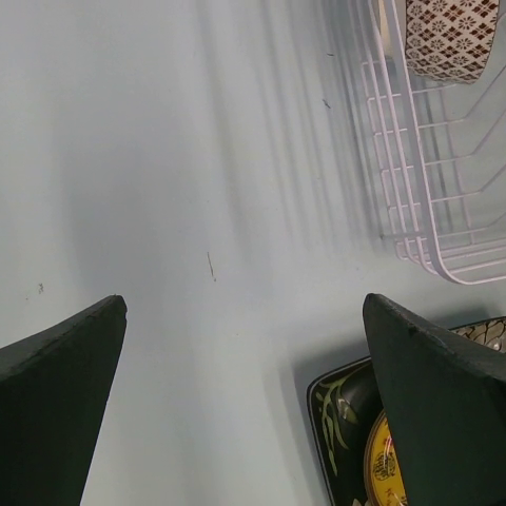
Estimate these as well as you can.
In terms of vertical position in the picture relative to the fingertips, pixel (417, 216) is further up.
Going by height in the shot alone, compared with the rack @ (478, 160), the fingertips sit lower.
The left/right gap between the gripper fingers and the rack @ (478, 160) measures 21 centimeters to the right.
